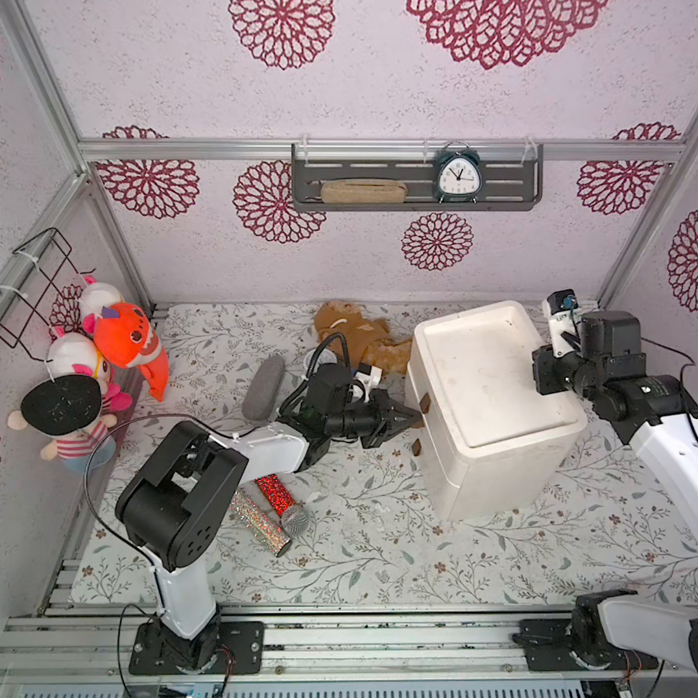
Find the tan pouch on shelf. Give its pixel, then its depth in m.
(331, 191), 0.904 m
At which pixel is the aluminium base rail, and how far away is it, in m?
(45, 649), 0.768 m
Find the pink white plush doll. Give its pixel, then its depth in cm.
(81, 353), 87.0 cm
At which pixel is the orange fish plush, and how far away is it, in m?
(125, 333), 0.905 m
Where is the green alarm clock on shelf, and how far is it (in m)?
(458, 173), 0.918 m
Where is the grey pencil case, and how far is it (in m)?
(264, 386), 1.054 m
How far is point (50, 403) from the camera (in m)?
0.773
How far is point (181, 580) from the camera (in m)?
0.554
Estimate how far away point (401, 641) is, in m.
0.769
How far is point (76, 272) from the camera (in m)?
0.893
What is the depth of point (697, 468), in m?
0.473
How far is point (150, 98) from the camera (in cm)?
88.8
